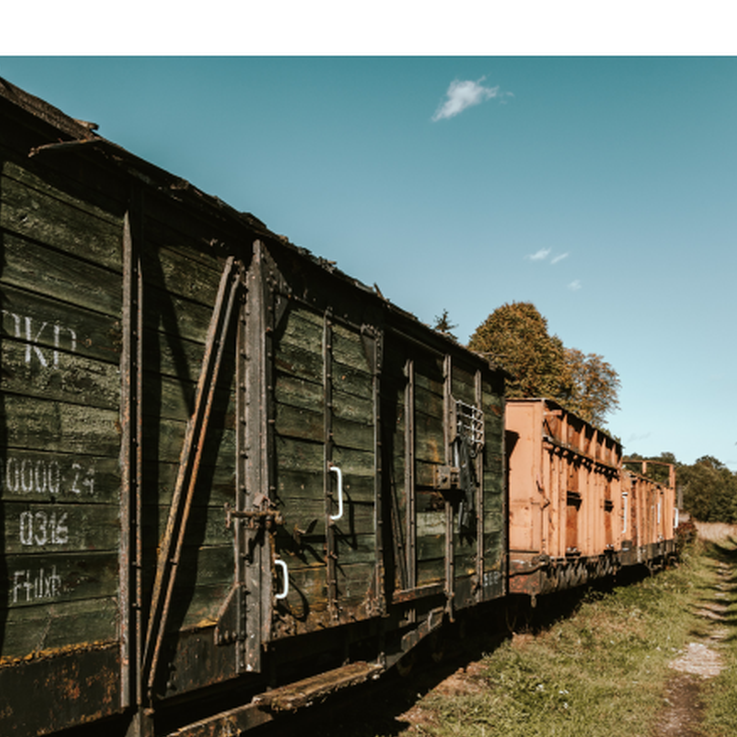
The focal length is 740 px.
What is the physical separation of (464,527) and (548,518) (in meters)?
3.45

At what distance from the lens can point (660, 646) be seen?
11.5 metres

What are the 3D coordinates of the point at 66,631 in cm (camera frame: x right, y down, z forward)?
(-134, 116, 311)

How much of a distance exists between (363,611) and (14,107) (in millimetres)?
4056

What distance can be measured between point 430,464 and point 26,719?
4932 mm

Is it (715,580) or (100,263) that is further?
(715,580)

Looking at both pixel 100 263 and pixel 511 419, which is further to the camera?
pixel 511 419

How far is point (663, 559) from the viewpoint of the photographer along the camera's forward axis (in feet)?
79.1

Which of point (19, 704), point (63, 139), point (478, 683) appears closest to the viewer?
point (19, 704)

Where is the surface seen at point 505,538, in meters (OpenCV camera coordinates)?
(1.77, 2.21, 9.49)

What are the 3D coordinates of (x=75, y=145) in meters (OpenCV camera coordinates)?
(-1.33, -0.99, 3.42)

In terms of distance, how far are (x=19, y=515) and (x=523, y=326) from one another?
31.4m

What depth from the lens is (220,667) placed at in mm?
4058

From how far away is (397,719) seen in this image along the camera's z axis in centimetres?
666

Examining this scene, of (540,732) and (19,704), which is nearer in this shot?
(19,704)

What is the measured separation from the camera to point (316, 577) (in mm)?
4993

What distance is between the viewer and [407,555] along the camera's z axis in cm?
659

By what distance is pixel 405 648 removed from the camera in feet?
21.3

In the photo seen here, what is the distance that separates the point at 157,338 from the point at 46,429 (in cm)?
89

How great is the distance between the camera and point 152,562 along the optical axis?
3.64 meters

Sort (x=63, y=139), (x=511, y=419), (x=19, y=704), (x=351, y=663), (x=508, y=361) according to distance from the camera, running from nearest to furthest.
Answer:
(x=19, y=704) → (x=63, y=139) → (x=351, y=663) → (x=511, y=419) → (x=508, y=361)

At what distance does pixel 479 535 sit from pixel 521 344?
24.5 meters

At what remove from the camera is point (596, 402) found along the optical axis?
37477 mm
